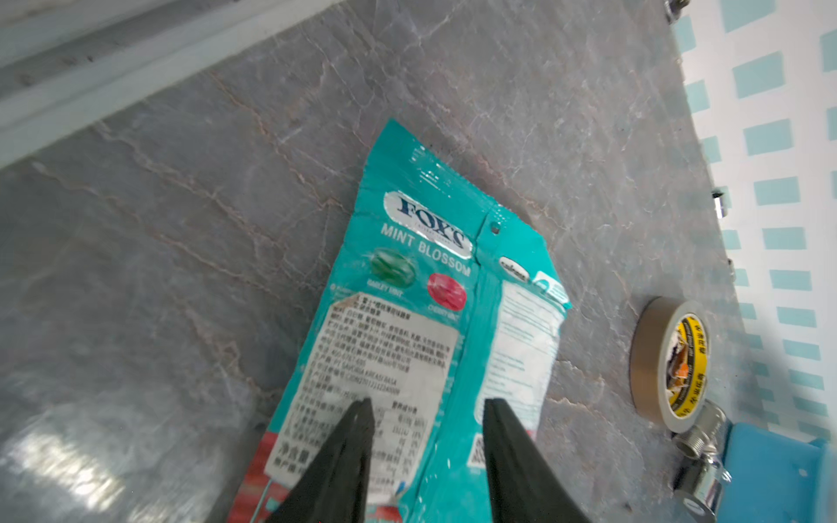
1. With 5 cm more along my pointing direction, would I still be short of the tape roll located at x=669, y=349? Return a boolean.
True
2. How far must the arm move sideways so the gripper is aligned with the tape roll located at x=669, y=349? Roughly is fine.
Right 21 cm
